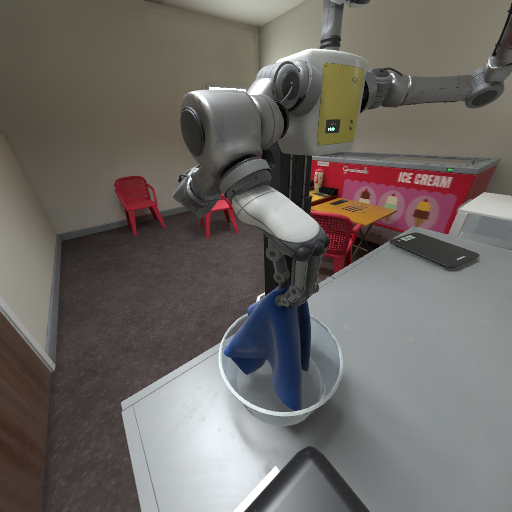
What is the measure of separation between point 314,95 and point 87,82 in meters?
3.330

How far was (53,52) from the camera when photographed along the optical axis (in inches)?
93.75

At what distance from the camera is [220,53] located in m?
3.333

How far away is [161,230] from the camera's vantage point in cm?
319.1

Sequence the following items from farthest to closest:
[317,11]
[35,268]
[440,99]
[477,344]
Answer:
[317,11] → [35,268] → [440,99] → [477,344]

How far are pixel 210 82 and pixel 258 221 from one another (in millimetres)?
4163

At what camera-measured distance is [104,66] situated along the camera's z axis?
2651mm

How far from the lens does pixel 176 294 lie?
1911 mm

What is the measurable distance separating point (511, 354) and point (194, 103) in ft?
2.312

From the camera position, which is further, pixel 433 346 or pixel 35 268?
pixel 35 268

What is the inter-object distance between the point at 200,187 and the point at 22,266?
6.011 ft

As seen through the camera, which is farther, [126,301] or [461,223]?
[126,301]

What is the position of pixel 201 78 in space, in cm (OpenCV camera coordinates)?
(-81.4, -265.3, 330.5)

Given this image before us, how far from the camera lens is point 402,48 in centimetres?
223.2

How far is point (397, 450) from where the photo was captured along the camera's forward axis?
31.8cm

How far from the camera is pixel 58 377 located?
1.293m

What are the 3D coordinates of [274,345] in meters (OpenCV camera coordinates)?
(0.029, 0.139, 0.342)

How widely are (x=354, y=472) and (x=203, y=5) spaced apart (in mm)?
4365

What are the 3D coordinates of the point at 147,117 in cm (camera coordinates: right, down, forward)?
(-151.5, -193.4, 308.8)

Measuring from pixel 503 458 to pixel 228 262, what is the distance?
213.8cm

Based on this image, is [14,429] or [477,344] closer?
[477,344]

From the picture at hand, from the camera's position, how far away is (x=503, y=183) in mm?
1992

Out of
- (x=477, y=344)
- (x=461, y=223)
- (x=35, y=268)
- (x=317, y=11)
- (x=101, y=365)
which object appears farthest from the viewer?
(x=317, y=11)
